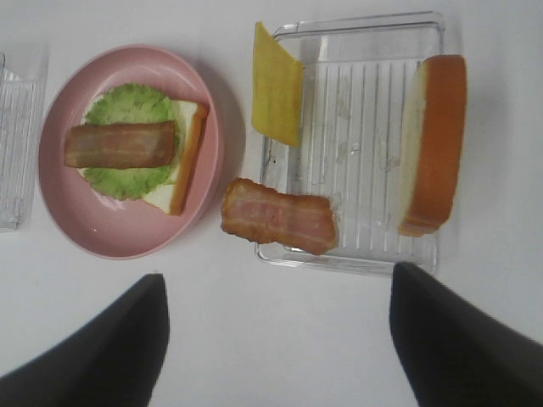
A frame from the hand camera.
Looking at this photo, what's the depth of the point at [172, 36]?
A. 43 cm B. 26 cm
A. 43 cm
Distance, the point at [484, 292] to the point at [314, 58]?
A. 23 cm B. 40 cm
A. 23 cm
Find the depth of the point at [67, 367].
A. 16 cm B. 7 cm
B. 7 cm
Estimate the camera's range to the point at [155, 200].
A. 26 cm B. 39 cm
B. 39 cm
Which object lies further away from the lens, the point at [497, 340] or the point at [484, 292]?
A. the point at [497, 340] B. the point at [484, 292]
B. the point at [484, 292]
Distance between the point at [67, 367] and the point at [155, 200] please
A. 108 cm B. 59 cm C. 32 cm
C. 32 cm
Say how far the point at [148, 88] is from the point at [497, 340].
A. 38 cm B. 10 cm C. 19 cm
A. 38 cm
